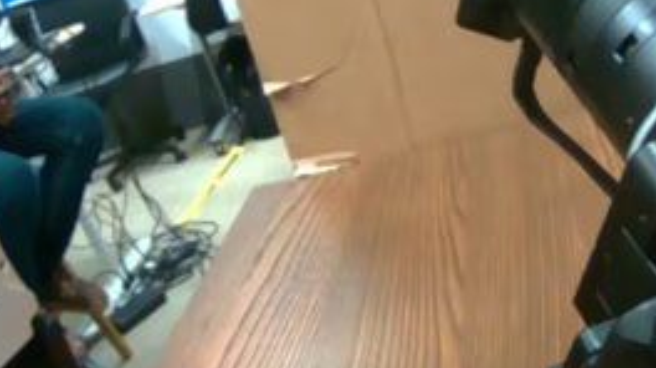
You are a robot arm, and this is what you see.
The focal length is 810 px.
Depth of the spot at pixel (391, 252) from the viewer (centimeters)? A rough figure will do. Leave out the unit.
72
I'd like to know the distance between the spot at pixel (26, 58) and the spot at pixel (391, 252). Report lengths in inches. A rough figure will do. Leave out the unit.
77
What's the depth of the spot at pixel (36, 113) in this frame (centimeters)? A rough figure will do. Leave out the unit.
196
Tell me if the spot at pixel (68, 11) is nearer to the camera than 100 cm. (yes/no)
no
